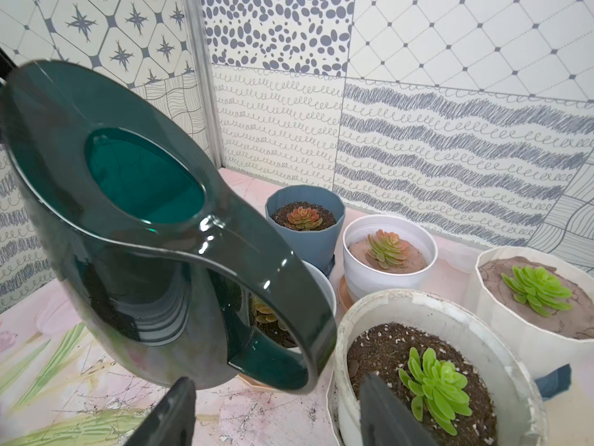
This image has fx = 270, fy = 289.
How far do I shift left or right to line up with the green succulent at pixel <437, 386>? Report lengths in cm.
Answer: 14.5 cm to the right
Is the gap between the fingertips and the worn white pot at pixel <541, 347> smaller than 20 cm?
Answer: No
What is the distance between the camera and the green succulent at pixel <437, 386>? Report lengths in cm.
Answer: Approx. 24.1 cm
